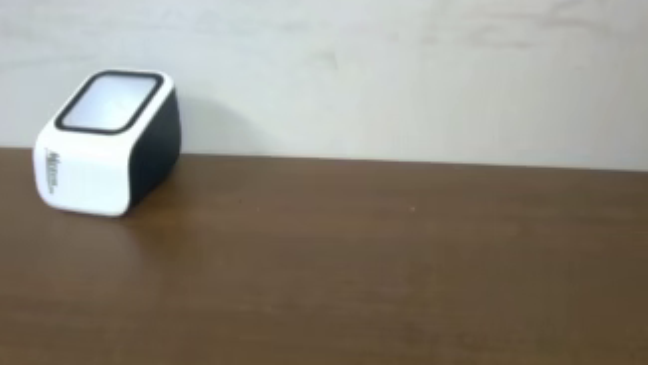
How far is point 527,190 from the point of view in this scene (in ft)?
1.880

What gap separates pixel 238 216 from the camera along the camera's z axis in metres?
0.533

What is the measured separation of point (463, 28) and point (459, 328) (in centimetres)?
29.0

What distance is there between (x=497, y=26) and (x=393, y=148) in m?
0.145

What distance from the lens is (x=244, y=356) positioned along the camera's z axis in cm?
37.3

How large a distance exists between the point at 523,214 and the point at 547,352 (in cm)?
17.6

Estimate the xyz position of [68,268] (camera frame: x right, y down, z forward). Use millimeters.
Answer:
(-185, 62, 466)

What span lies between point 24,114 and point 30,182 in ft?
0.334

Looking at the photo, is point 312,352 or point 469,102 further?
point 469,102

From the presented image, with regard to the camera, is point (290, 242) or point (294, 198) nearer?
point (290, 242)

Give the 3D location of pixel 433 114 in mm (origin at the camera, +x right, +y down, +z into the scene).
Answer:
(103, -63, 613)

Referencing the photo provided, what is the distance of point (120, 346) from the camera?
38.3 centimetres

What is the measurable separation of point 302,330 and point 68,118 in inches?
11.56

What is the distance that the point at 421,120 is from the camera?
2.022ft

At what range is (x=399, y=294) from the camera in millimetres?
430

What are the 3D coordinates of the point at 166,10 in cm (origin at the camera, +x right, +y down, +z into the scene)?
(-14.4, -15.6, 60.6)

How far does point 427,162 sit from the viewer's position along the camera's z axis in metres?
0.633

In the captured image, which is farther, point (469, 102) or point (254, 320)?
point (469, 102)

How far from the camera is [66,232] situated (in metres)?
0.517

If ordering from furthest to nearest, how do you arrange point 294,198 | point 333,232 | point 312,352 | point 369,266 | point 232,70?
point 232,70 → point 294,198 → point 333,232 → point 369,266 → point 312,352

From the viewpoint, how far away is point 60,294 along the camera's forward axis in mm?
436

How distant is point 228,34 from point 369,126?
156 mm

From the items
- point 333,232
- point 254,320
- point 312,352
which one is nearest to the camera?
point 312,352
